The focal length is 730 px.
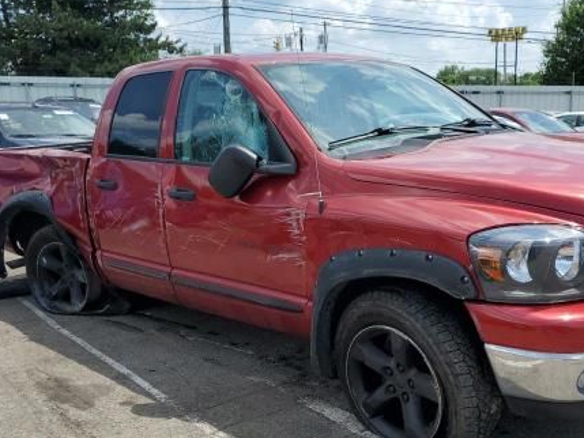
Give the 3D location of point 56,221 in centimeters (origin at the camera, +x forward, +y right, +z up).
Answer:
(562, -176, -2)

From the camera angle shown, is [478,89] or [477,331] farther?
[478,89]

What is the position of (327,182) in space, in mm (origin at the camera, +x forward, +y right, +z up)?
(3540, 172, 174)

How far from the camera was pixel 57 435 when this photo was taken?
3.78 meters

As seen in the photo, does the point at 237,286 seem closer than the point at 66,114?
Yes

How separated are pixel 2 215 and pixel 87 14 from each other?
42061mm

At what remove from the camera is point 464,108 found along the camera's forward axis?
4587mm

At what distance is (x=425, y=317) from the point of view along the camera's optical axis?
3106mm

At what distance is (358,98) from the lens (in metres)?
4.08

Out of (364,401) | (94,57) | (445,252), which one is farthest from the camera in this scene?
(94,57)

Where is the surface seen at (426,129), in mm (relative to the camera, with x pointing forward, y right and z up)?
(4038, 747, 494)

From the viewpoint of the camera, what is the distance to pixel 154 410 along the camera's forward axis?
404cm

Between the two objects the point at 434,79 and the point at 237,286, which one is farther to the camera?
the point at 434,79

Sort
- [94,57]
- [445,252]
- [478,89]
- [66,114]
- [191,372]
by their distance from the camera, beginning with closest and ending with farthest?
[445,252] < [191,372] < [66,114] < [478,89] < [94,57]

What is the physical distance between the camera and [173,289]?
4.65 metres

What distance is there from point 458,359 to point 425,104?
1.85 metres

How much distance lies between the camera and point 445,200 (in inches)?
123

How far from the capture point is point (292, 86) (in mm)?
3988

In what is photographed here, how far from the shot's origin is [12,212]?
6130mm

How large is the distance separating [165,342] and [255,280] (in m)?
1.49

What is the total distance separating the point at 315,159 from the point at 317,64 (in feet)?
2.90

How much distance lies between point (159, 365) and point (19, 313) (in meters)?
1.95

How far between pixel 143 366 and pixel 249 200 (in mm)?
1512
